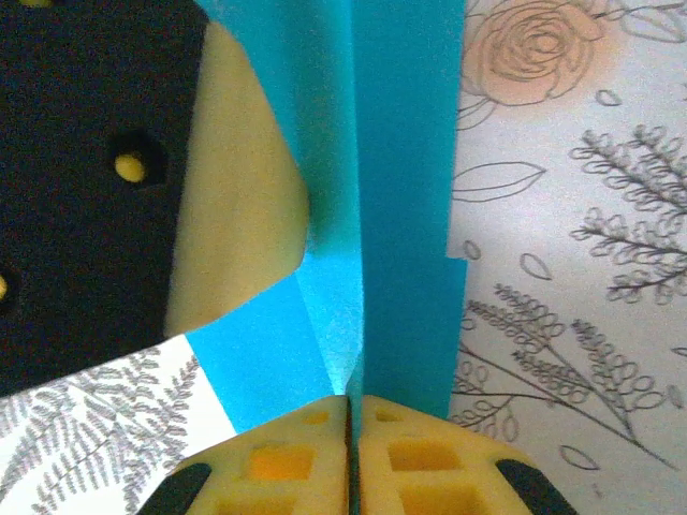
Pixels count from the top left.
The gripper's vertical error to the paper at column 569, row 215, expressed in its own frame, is 0.044 m up.
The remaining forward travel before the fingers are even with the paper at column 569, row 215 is 0.010 m.
